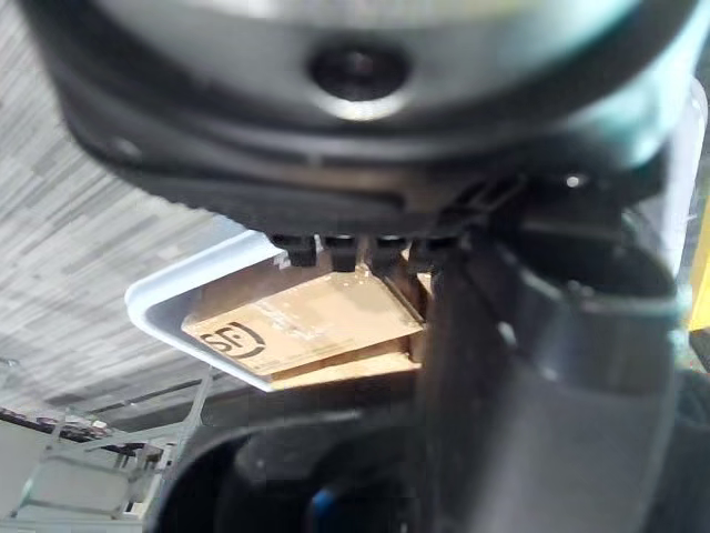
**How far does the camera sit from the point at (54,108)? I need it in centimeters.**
76.0

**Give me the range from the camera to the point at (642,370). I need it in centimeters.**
4.2

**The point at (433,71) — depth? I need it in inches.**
1.7

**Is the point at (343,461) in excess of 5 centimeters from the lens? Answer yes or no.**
yes

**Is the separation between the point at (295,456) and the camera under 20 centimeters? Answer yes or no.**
yes

